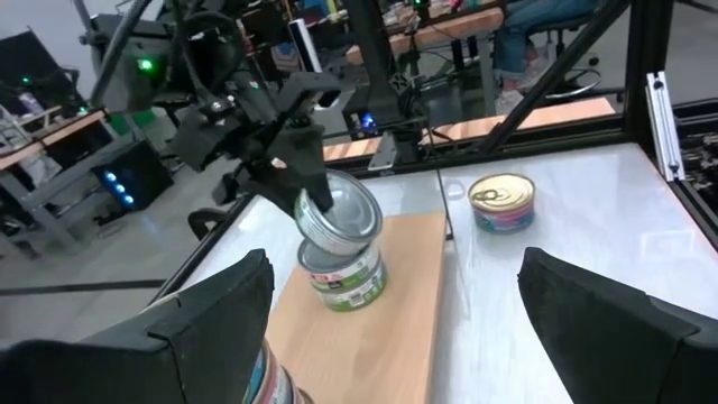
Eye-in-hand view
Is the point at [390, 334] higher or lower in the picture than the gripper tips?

The point at [390, 334] is lower in the picture.

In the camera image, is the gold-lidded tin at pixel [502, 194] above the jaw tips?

Yes.

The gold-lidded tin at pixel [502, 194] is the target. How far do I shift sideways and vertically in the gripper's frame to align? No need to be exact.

Shift 7 inches right and 4 inches down.

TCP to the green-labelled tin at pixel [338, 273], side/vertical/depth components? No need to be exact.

Left 1 inch, down 5 inches, forward 9 inches.

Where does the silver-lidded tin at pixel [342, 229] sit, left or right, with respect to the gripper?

Left.

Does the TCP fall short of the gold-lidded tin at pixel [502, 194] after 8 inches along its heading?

Yes.

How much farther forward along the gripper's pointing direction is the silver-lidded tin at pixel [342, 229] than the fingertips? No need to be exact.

9 inches.

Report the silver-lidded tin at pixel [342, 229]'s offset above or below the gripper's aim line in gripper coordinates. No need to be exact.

It's 3 inches down.

